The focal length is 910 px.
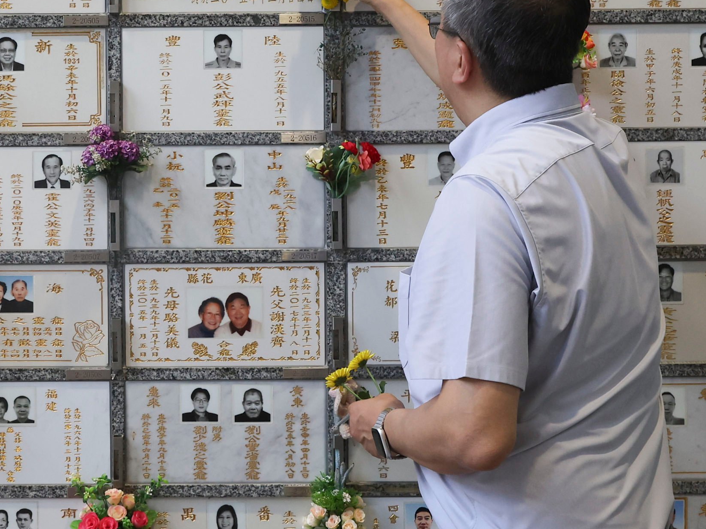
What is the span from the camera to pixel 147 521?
289cm

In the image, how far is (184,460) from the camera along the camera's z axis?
2988 mm

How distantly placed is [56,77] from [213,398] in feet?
3.80

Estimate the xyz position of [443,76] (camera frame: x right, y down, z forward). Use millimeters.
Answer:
(195, -425, 2085)

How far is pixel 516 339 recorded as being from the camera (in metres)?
1.88

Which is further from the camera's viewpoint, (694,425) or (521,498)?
(694,425)

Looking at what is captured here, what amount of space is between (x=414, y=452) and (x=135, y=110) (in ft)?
4.73

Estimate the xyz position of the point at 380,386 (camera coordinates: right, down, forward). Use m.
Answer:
(0.07, 0.38, 3.06)

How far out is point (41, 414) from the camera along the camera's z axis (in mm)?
2871

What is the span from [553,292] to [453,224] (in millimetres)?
240

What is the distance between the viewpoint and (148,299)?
2.90m

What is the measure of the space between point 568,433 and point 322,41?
143cm

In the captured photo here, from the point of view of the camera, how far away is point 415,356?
1958 millimetres

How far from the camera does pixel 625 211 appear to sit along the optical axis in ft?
6.86

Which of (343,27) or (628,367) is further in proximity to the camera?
(343,27)

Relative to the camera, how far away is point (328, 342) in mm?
3030

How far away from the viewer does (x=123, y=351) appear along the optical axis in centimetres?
290

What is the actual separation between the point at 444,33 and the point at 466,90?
0.44 feet

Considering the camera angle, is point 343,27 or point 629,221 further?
point 343,27

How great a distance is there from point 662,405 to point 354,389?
848 mm

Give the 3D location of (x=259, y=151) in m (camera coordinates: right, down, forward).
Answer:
(-0.30, -0.36, 2.91)
